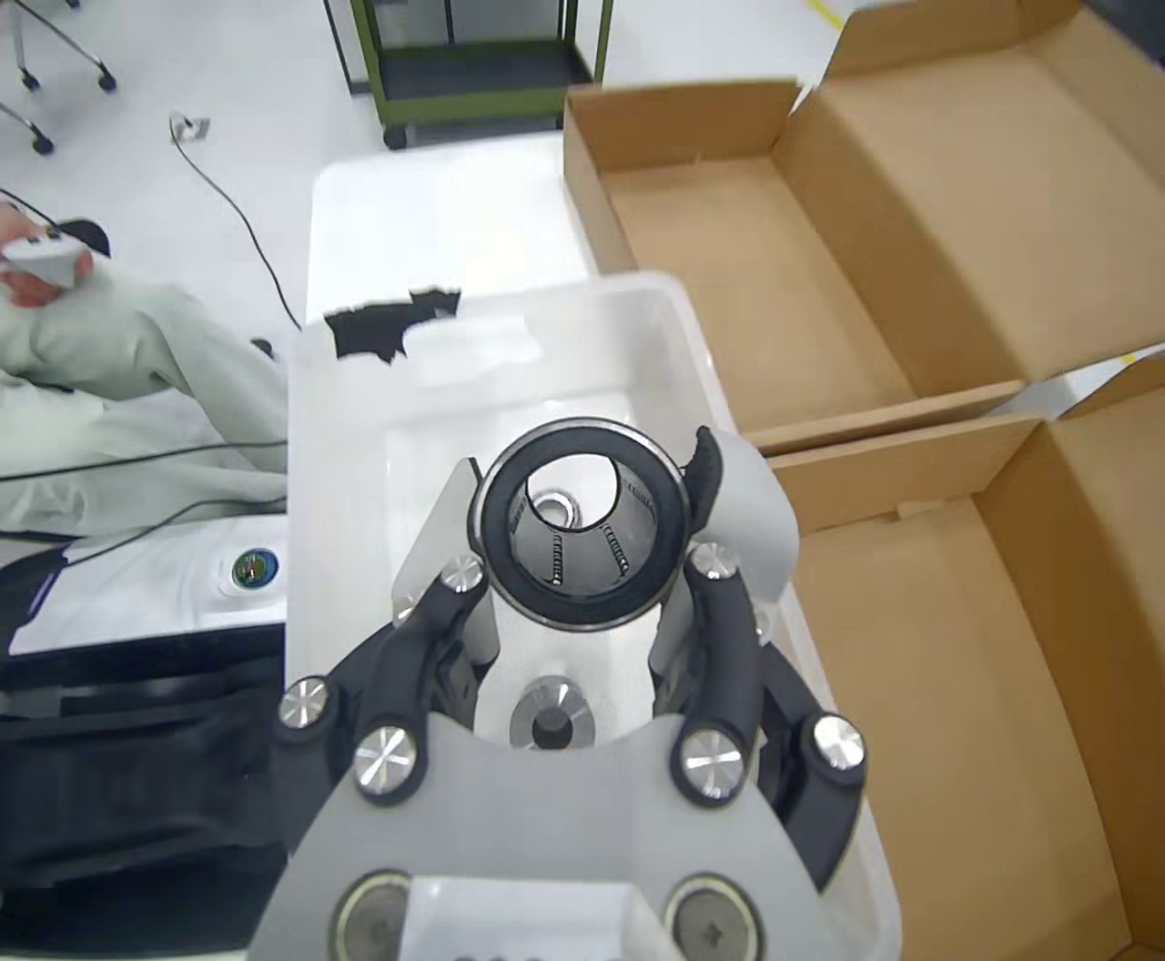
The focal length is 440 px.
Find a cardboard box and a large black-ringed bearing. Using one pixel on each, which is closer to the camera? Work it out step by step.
Cardboard box: pixel (948, 231), depth ≈ 27.8 cm
Large black-ringed bearing: pixel (661, 495), depth ≈ 10.4 cm
Comparison: 10.4 < 27.8
Closer to the camera: large black-ringed bearing
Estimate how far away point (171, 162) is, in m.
1.25
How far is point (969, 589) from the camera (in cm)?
25.2
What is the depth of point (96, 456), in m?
0.44
